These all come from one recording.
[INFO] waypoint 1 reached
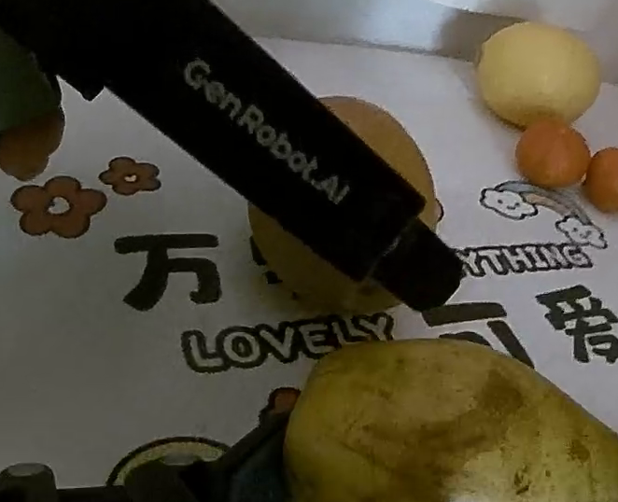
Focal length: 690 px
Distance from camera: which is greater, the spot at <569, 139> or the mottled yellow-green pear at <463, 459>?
spot at <569, 139>
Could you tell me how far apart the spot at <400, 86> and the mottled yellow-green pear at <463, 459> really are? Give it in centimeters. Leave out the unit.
26.3
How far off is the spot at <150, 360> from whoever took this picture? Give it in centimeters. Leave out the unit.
18.4
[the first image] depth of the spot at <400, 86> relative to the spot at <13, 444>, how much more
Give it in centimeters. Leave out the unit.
18.4
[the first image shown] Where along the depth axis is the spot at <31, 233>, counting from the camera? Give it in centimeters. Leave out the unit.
20.9
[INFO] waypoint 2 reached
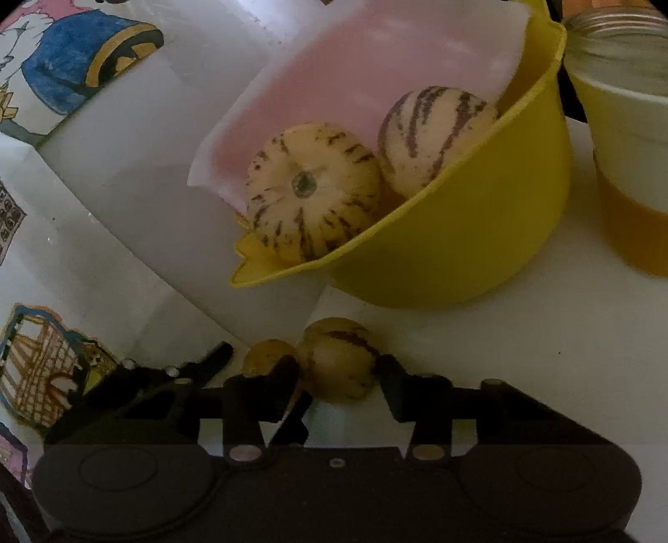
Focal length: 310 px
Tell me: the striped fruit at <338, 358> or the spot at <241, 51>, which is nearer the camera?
striped fruit at <338, 358>
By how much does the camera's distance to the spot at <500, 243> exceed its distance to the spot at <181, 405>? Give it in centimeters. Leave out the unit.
3.3
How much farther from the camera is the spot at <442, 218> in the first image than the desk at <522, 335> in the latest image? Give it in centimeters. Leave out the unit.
13.6
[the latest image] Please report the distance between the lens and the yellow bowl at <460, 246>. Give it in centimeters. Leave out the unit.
9.9
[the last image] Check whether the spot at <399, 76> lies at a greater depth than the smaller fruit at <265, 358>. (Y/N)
N
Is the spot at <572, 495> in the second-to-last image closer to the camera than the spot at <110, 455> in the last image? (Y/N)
N
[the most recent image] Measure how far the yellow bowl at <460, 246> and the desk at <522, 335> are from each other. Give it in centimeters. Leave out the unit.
6.4
